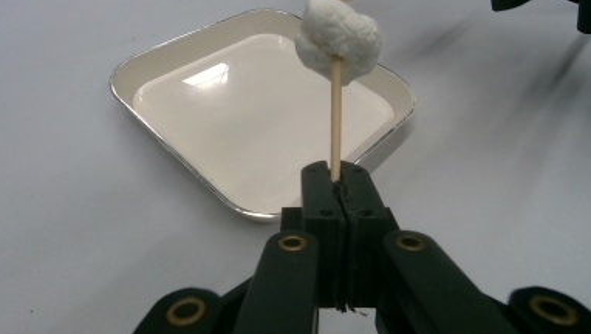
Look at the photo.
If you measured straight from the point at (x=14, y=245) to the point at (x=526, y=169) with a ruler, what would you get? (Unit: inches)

Around 11.2 in.

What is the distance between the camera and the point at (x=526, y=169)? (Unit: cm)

That's 21.5 cm.

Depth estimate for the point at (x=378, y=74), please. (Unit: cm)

About 23.7 cm from the camera.

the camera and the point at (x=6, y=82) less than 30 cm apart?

yep

